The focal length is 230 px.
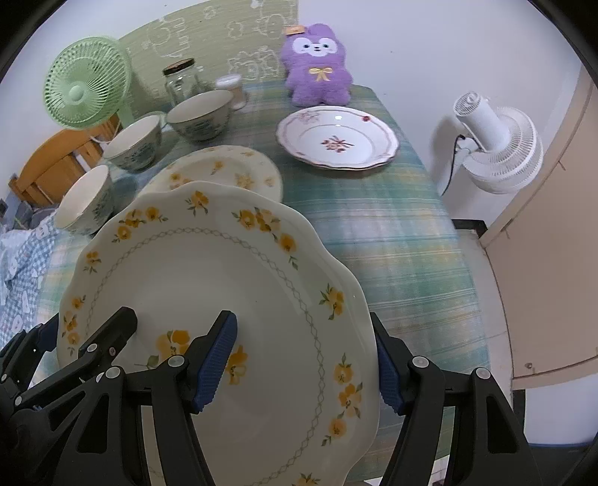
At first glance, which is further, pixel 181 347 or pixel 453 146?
pixel 453 146

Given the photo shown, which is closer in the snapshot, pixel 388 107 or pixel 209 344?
pixel 209 344

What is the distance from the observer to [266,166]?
0.255 m

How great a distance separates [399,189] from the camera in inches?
10.81

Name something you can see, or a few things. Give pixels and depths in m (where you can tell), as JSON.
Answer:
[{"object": "white fan", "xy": [497, 145]}, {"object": "pink-flower plate", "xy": [336, 138], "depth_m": 0.324}, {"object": "round yellow-flower plate", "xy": [224, 168], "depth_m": 0.279}]

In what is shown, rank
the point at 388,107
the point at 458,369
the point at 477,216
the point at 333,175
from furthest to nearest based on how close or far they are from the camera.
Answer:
the point at 477,216 > the point at 388,107 > the point at 333,175 > the point at 458,369

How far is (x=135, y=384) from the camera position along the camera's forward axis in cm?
6.0

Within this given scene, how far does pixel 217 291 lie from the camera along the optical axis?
12.9cm

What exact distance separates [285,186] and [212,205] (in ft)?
0.558

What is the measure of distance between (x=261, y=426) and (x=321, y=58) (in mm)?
530

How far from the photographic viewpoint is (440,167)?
0.705m

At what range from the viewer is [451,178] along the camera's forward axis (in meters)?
0.534

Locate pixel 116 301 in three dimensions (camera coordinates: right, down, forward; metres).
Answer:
(-0.128, 0.032, 0.123)

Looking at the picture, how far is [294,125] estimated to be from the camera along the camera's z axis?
12.44 inches

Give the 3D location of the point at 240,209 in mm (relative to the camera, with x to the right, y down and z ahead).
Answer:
(-31, -25, 123)

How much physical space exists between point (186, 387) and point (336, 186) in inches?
10.55

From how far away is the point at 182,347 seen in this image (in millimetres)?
118

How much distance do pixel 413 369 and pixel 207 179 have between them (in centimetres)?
30.8
